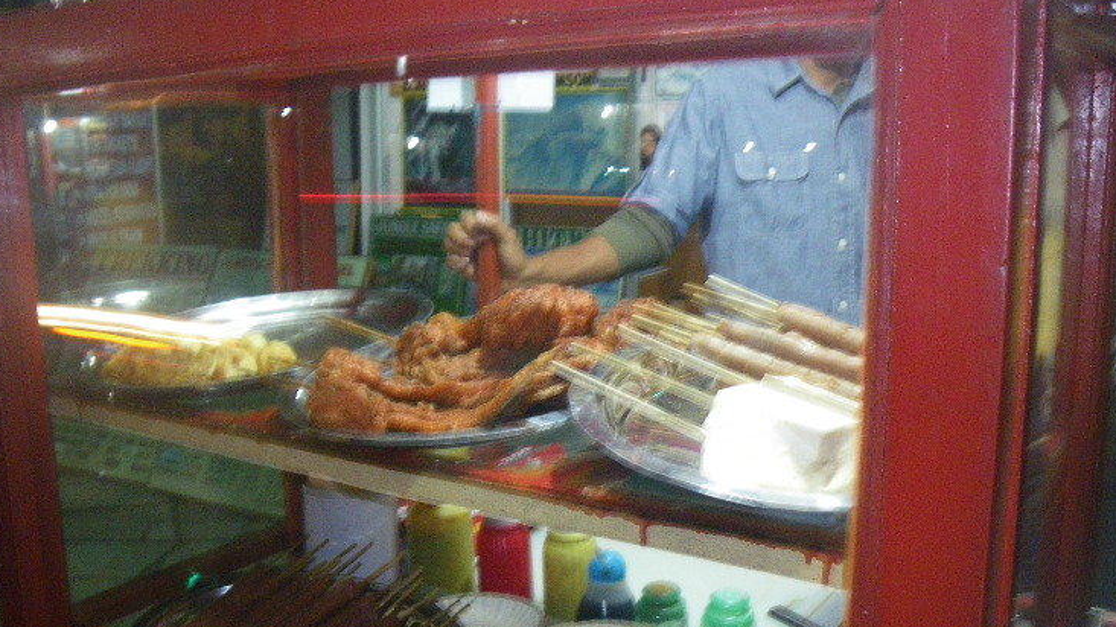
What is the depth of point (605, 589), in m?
1.115
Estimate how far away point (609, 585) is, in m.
1.115
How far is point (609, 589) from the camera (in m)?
1.115
